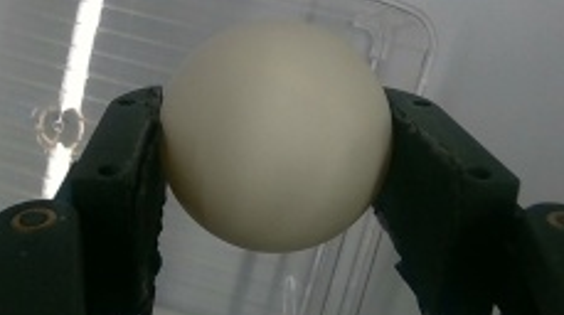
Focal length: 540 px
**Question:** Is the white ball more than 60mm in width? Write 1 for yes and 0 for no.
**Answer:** 0

